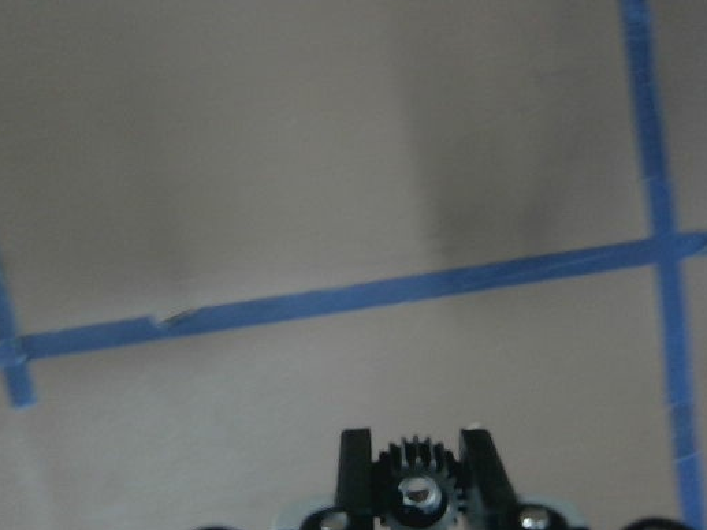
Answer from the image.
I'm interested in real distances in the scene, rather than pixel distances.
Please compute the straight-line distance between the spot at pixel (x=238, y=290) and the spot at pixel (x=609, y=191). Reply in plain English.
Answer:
About 14.0 centimeters, straight-line.
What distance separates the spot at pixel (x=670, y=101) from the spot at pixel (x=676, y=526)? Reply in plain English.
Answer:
It's about 16.5 centimeters.
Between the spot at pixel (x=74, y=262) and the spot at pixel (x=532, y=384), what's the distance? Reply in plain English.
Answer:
Straight line: 17.6 centimeters.
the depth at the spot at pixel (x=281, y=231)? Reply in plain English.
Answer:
The camera is 23.2 centimeters from the spot at pixel (x=281, y=231).
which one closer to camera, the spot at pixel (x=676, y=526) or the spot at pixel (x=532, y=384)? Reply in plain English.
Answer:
It looks like the spot at pixel (x=676, y=526) is nearer.
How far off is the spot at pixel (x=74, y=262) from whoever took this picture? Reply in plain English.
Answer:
Roughly 23.4 centimeters.
